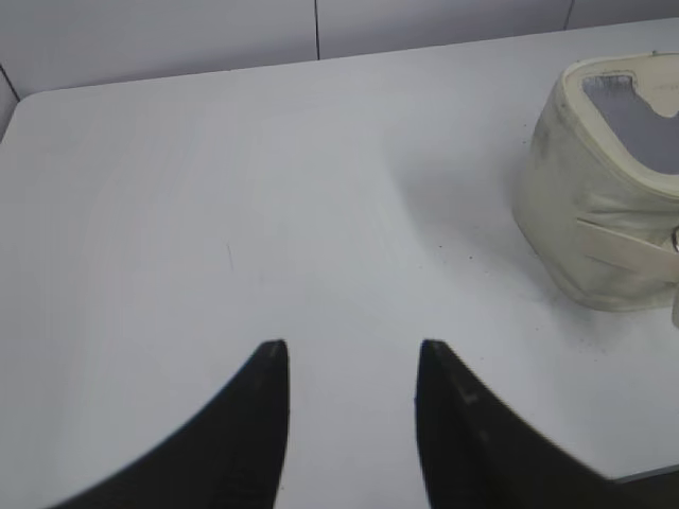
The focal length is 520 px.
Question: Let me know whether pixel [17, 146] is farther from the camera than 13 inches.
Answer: yes

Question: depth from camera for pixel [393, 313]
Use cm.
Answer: About 42.2 centimetres from the camera.

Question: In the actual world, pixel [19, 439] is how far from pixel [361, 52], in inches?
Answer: Approximately 24.2 inches.

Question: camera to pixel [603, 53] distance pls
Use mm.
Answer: The depth is 694 millimetres.

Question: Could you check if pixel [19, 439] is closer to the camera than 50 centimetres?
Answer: yes

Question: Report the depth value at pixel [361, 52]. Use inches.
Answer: 29.6 inches.

